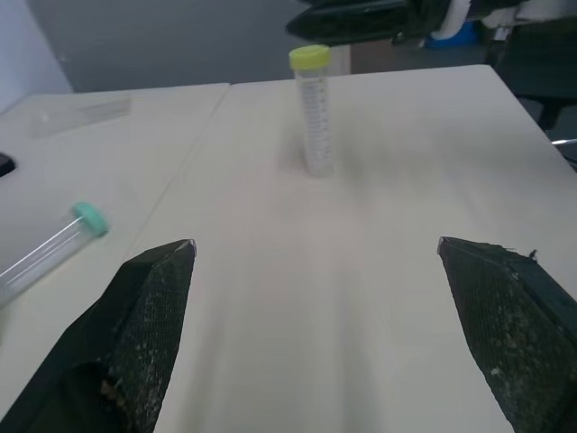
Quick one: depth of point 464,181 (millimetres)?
314 millimetres
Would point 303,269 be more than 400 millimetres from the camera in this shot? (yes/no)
No
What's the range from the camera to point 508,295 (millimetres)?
70 millimetres
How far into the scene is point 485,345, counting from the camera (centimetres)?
7.8 centimetres
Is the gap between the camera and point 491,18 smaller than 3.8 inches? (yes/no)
No
